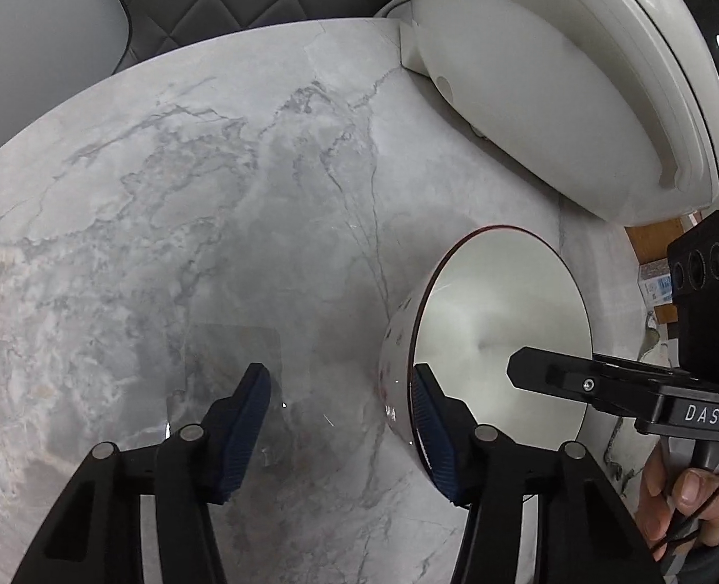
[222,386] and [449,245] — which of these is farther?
[449,245]

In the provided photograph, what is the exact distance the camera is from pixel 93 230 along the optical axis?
0.116 m

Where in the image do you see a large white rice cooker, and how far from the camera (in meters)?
(569,84), 0.131 meters

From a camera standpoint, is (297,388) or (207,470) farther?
(297,388)

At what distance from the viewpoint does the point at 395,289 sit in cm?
17.1

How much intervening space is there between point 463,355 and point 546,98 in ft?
0.566

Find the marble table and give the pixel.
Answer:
[193,218]

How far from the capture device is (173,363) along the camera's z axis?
0.123 meters

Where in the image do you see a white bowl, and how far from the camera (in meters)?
[496,342], 0.174 meters

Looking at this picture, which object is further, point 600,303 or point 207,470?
point 600,303

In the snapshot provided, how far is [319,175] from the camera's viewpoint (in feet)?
0.550

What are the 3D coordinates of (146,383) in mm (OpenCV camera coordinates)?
(-95, 41, 116)

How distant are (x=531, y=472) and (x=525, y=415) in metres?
0.113

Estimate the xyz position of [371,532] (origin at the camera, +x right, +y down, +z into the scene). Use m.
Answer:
(0.009, 0.132, 0.139)

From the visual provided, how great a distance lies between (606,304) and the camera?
26.8 centimetres

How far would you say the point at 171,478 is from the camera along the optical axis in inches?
2.12

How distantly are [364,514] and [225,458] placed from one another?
0.112 meters

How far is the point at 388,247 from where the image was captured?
0.174 m

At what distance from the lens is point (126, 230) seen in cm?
12.3

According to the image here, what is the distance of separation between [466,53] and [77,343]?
277mm
